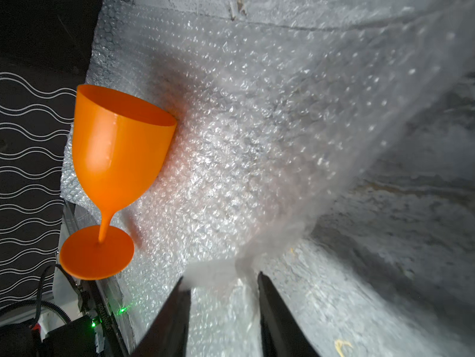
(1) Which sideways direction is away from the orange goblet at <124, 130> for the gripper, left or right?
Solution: right
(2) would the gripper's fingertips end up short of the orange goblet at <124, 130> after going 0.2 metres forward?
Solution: no
